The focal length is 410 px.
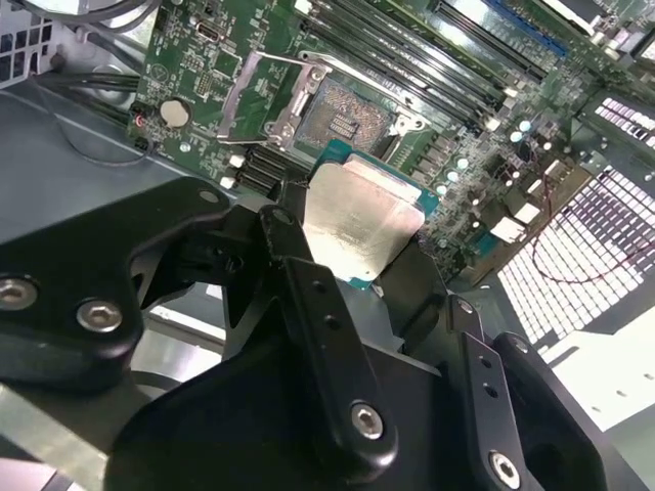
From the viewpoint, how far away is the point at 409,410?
77 millimetres

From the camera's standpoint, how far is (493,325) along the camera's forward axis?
0.294 meters

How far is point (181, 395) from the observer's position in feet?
0.198

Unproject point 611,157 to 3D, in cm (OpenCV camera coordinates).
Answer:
(19.4, -5.9, 27.2)

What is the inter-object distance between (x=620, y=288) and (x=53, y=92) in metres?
0.407

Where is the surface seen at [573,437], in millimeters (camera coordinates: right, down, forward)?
(54, 42, 87)

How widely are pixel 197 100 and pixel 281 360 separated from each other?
265mm

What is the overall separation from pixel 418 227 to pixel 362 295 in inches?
7.41

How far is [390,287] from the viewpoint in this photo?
5.85 inches

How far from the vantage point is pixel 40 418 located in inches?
2.11

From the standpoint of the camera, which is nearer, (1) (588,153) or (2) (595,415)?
(1) (588,153)

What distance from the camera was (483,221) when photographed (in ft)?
1.086

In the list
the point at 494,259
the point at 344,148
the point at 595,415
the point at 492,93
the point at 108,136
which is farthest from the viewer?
the point at 595,415

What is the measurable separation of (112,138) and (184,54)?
8.8cm

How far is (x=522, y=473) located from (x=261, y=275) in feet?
0.216

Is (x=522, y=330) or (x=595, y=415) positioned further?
(x=595, y=415)

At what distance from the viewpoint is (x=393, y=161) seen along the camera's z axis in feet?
1.032

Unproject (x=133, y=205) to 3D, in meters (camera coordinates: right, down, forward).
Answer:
(-0.041, -0.008, 0.086)

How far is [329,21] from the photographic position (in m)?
0.259

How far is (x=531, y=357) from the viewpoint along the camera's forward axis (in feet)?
0.352

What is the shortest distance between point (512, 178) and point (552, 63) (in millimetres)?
82

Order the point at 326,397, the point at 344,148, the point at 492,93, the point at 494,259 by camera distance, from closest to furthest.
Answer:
the point at 326,397 < the point at 344,148 < the point at 492,93 < the point at 494,259

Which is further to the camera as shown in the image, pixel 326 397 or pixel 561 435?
pixel 561 435
